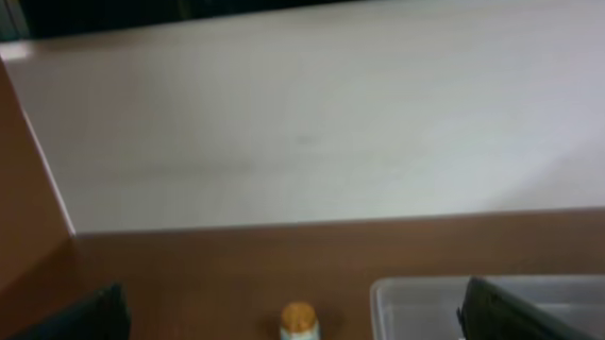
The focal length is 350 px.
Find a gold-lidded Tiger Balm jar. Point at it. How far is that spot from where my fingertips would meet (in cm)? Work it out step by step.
Where the fingertips would meet: pixel (294, 297), depth: about 9.5 cm
Gold-lidded Tiger Balm jar: pixel (299, 317), depth: about 38.5 cm
Ahead = object depth - fingertip depth = 38.5 - 9.5 = 29.0 cm
Right of the fingertips: about 0.3 cm
Down from the fingertips: about 12.5 cm
Straight-line distance = sqrt(ahead^2 + right^2 + down^2) = sqrt(29.0^2 + 0.3^2 + 12.5^2) = 31.6 cm
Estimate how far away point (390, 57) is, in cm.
56.2
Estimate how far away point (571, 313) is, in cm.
34.7
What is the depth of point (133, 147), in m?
0.650
